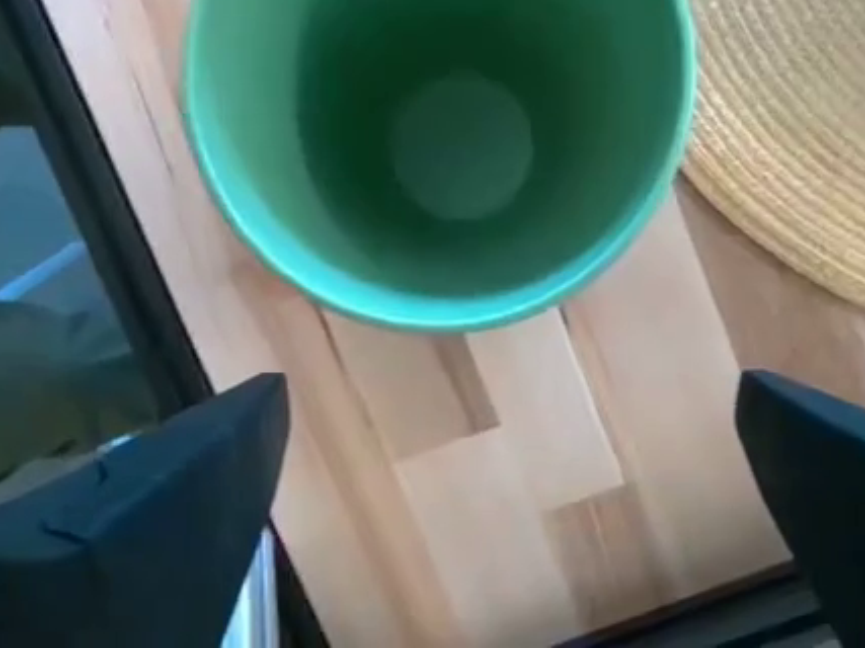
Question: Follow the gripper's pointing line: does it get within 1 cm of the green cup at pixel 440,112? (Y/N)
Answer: N

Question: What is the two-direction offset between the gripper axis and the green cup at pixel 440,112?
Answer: 1.9 cm to the left and 3.1 cm up

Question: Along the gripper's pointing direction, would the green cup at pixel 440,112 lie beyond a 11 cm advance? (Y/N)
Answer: Y

